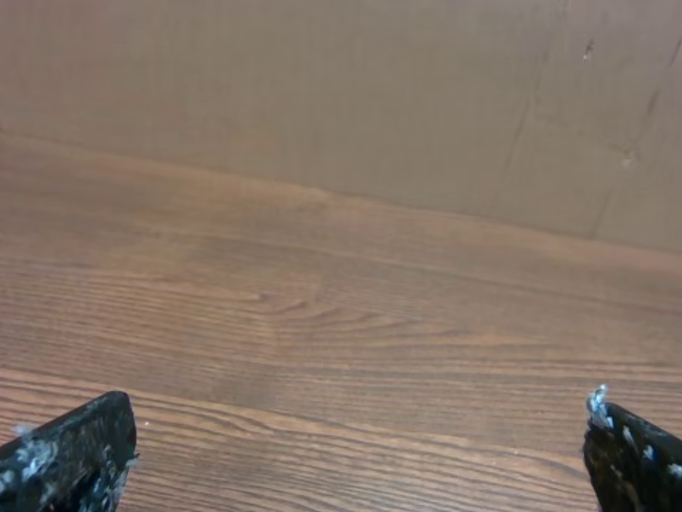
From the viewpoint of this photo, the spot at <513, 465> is 29 centimeters away.
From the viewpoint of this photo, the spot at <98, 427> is 9 centimeters away.
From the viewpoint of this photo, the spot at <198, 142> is 62 centimeters away.
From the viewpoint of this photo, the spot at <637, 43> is 50 centimeters away.
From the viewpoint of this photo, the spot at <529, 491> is 27 centimeters away.
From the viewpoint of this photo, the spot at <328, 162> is 61 centimeters away.
